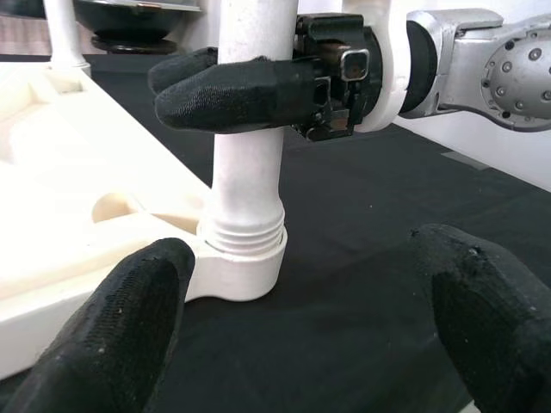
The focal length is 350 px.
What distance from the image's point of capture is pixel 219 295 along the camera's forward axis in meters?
0.22

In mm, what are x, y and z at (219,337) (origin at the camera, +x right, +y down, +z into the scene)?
(-33, 74, 199)

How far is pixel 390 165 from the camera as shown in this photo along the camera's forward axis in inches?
17.57

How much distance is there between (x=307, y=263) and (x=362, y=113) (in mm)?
132

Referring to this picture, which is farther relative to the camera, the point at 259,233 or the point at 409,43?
the point at 259,233

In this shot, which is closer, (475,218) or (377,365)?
(377,365)

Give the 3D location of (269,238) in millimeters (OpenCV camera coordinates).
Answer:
(-5, 19, 206)

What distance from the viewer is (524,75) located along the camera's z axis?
16.6cm

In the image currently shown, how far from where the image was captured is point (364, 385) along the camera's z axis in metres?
0.18

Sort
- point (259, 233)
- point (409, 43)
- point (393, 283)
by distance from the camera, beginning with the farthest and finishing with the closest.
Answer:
point (393, 283)
point (259, 233)
point (409, 43)

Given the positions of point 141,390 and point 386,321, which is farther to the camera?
point 386,321

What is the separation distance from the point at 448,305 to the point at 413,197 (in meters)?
0.32

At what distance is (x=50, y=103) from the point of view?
0.42 meters

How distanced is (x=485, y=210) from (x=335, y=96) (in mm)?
299

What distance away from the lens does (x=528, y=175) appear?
18.20 inches

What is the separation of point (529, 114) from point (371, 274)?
140 mm

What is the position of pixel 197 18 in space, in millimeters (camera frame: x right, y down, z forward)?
(-247, -583, 1069)

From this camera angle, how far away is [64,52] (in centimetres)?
47.7

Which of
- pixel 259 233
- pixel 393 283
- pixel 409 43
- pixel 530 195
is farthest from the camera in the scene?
pixel 530 195

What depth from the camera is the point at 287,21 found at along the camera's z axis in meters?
0.15

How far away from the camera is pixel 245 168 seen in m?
0.18

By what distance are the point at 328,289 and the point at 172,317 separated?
172 mm
